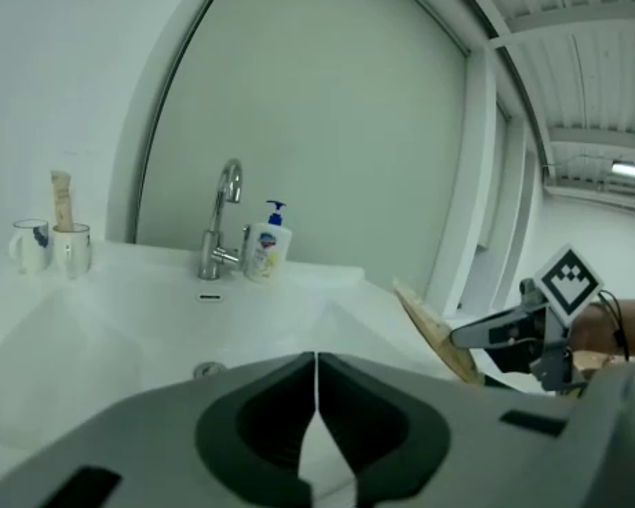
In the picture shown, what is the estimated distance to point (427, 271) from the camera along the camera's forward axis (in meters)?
1.279

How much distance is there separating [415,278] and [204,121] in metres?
1.298

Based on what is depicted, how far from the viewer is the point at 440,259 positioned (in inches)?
50.38

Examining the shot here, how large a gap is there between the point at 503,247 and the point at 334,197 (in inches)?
78.44

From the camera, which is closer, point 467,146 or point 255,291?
point 255,291

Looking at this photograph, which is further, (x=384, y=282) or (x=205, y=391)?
(x=384, y=282)

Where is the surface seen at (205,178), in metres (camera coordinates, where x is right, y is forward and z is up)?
(-0.333, 0.558, 0.226)

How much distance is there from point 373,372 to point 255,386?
5.0cm

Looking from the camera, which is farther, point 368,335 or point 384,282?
point 384,282

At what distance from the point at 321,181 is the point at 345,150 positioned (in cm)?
16.4

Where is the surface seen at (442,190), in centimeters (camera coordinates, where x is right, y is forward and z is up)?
(78.6, 115.8, 39.8)

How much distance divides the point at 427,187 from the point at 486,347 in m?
1.089

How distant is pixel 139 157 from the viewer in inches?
17.52

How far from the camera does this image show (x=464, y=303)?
6.243ft

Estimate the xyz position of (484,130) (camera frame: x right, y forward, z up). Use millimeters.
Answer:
(1115, 1042, 831)

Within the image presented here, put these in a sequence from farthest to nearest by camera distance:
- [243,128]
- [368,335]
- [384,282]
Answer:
[384,282] → [243,128] → [368,335]

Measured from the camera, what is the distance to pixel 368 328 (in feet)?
1.402

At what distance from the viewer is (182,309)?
371 millimetres

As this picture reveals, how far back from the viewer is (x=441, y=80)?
37.46 inches

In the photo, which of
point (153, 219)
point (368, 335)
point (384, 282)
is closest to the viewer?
point (368, 335)

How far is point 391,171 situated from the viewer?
907 millimetres

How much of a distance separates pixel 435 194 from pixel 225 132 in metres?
1.153

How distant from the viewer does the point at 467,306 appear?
187.8 centimetres
